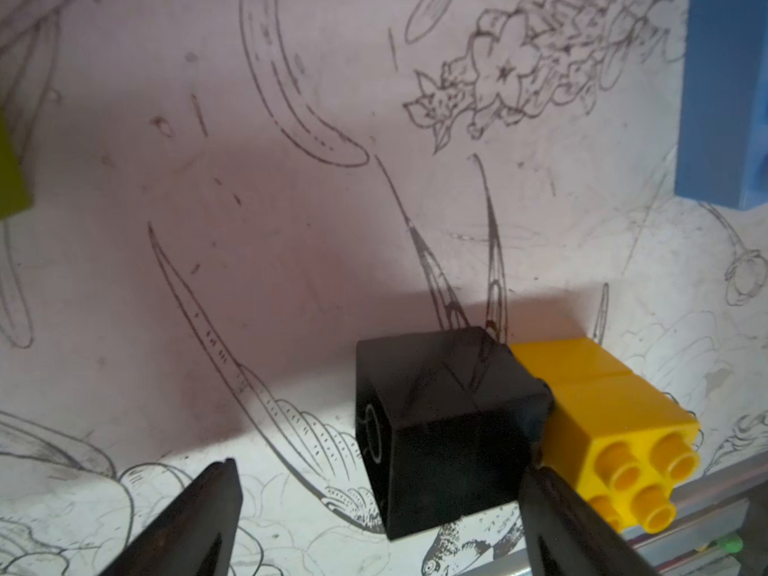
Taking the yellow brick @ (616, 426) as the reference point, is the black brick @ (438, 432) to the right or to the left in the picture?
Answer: left
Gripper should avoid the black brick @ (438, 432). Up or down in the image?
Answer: down
